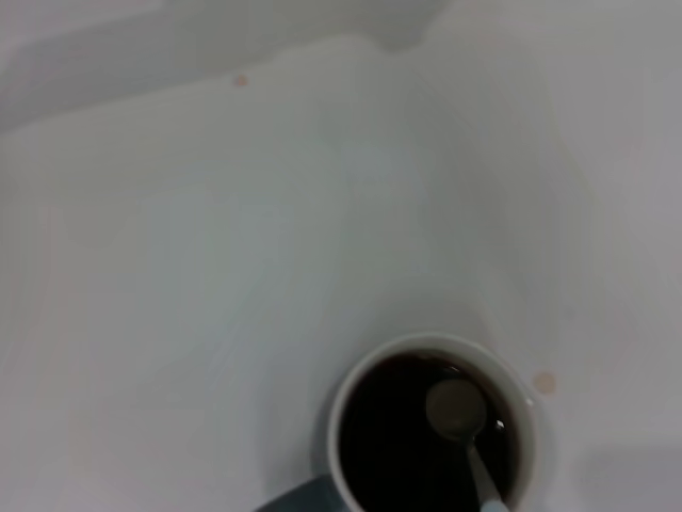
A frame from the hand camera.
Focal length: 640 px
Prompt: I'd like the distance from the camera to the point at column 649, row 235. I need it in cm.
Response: 36.6 centimetres.

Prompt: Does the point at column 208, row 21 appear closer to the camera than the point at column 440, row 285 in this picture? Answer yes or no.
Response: No.

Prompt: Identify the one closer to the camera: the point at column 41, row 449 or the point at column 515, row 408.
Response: The point at column 515, row 408.

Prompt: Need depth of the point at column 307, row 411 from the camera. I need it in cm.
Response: 32.3 centimetres.

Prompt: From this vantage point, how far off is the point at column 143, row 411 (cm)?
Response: 31.9 centimetres.

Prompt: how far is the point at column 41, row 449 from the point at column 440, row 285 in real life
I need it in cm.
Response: 21.4 centimetres.

